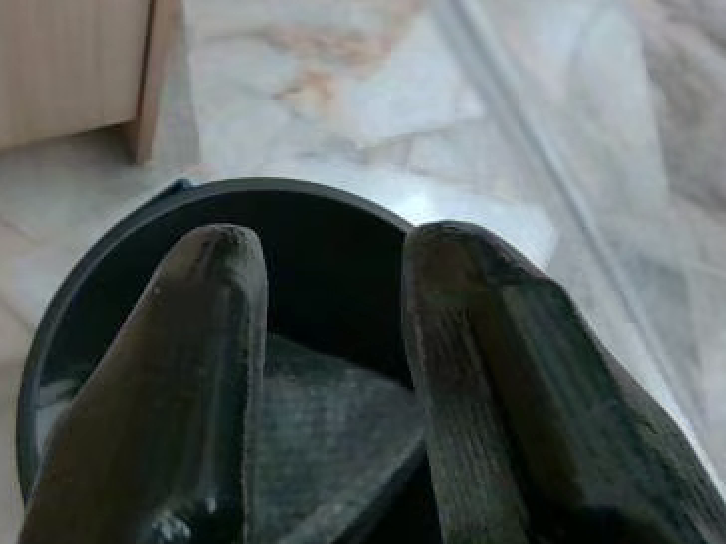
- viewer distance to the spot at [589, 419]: 6.5 cm
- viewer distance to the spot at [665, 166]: 102.0 cm
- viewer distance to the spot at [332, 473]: 63.2 cm
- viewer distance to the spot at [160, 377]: 6.5 cm
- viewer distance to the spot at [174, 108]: 83.4 cm
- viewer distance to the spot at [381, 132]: 90.6 cm
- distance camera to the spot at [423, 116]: 93.2 cm
